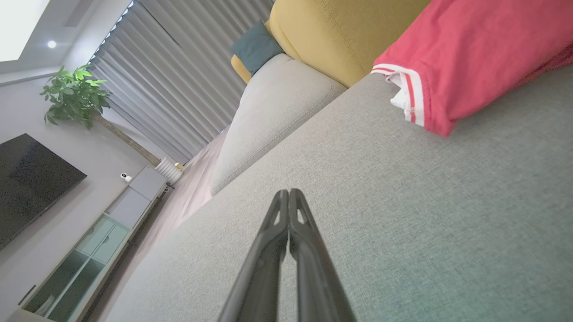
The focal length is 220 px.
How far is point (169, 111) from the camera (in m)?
3.703
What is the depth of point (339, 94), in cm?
62.1
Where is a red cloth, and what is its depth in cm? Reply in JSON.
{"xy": [478, 46], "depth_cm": 17.1}
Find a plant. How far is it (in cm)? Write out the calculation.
Pixel: (76, 95)
Edges: (72, 120), (78, 67)
Size in the image = √((78 - 72)² + (120 - 67)²) = 53 px
Physical size ≈ 69.0 cm
Distance = focal length × physical size / size in the image = 220 × 69.0 / 53 = 286.4 cm
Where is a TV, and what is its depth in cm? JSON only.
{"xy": [38, 177], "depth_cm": 209.8}
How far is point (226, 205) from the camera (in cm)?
40.7
